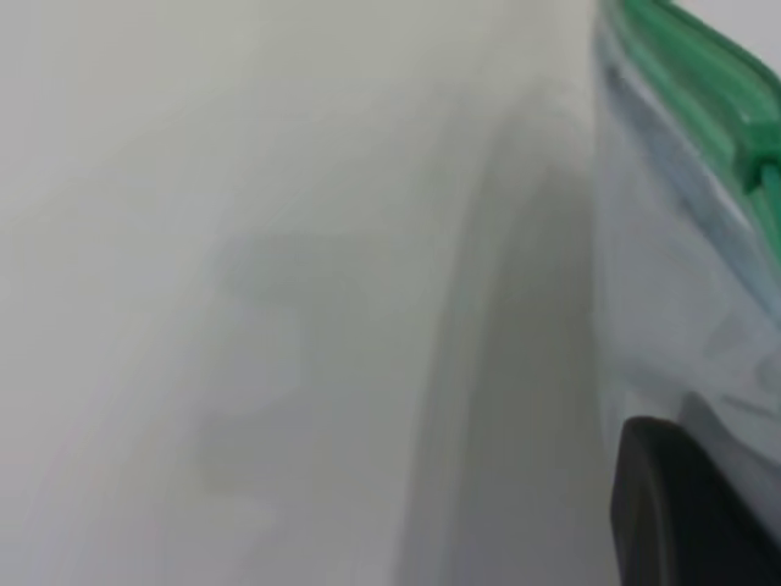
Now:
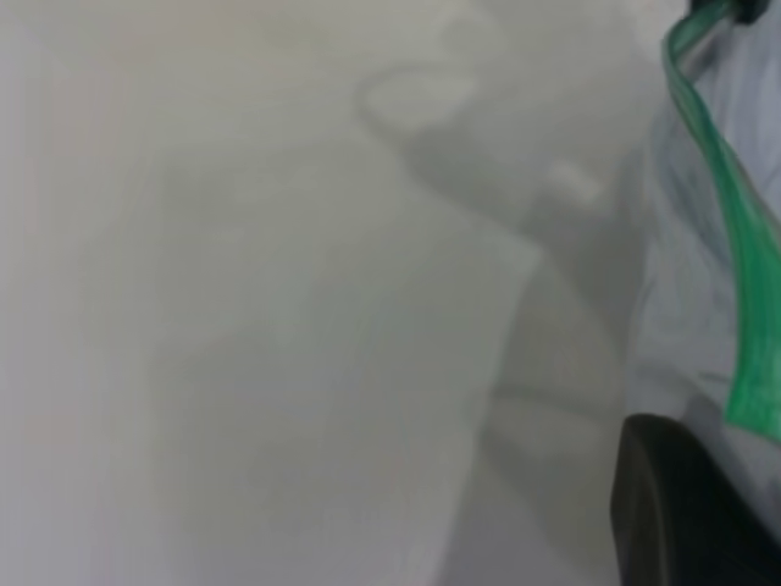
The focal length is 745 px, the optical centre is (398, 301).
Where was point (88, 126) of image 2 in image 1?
out of view
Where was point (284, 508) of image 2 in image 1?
[396, 281]
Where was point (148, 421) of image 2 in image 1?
[310, 191]
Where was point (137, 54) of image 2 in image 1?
out of view
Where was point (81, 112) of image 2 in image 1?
out of view
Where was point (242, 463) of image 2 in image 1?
[372, 242]
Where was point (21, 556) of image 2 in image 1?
[190, 238]
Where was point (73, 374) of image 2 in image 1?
[266, 141]
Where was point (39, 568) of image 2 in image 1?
[201, 251]
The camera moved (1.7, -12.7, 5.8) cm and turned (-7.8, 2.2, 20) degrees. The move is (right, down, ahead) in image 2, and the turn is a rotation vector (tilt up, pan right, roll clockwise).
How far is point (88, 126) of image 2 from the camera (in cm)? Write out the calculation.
In image 1: out of view, so can't triangulate
Depth by eye ≈ 35.2 cm
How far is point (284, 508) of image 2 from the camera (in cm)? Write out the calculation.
In image 1: (396, 281)
Lens distortion: small
Without the rotation = (396, 281) rotated by (7.8, -2.2, -20) degrees = (343, 187)
Parallax in y = 187 - 508 = -321 px
Pixels from centre = 187 - 301 = -114 px
Depth = (focal length · move down - pixels from centre · move ahead) / parallax = (745 · (-12.7) - (-114) · 5.8) / (-321) = (-9461.5 - (-661.2)) / (-321) = -8800.3 / (-321) = 27.4 cm
